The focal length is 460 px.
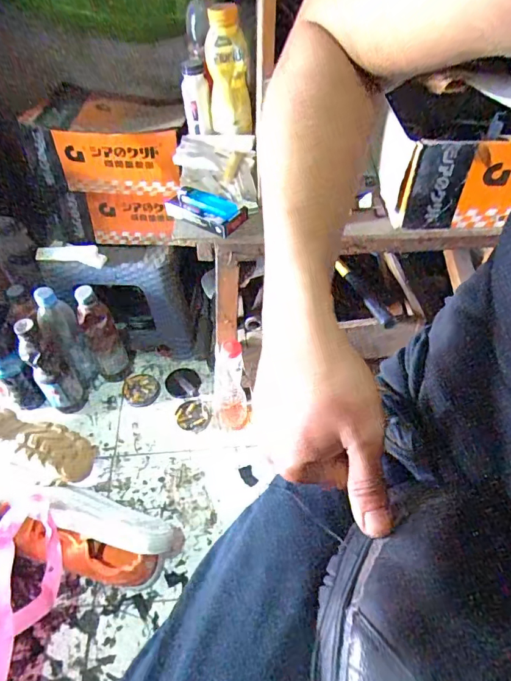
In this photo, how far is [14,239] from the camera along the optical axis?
83.8 cm

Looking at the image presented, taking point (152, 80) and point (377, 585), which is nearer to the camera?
point (377, 585)

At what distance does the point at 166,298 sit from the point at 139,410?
23.2 centimetres

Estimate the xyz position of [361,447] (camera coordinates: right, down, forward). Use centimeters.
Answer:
(6.1, 6.2, 26.5)

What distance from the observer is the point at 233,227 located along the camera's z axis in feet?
1.867

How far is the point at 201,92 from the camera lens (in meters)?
0.674

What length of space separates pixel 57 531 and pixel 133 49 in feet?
2.397

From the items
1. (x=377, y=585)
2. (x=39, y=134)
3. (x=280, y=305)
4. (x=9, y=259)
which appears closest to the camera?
(x=377, y=585)

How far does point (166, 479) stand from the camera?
0.835 m

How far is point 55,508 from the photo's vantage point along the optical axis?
2.309ft

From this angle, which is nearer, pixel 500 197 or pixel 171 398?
pixel 500 197

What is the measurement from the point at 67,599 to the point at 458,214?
78.6cm

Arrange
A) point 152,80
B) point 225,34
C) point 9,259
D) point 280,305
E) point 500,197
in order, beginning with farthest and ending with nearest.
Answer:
point 9,259
point 152,80
point 225,34
point 500,197
point 280,305

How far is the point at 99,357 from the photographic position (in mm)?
918

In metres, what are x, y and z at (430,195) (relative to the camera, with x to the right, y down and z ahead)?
(0.206, -0.171, 0.540)

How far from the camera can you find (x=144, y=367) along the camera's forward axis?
999 millimetres

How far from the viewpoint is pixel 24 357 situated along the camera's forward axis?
78.4cm

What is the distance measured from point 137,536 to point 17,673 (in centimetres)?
24.2

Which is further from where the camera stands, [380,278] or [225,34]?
[380,278]

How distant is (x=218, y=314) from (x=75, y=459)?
35.0cm

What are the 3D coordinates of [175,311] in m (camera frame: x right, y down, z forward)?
(-0.164, -0.060, 0.948)

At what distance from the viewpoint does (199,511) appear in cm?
79.4

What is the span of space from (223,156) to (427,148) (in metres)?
0.313
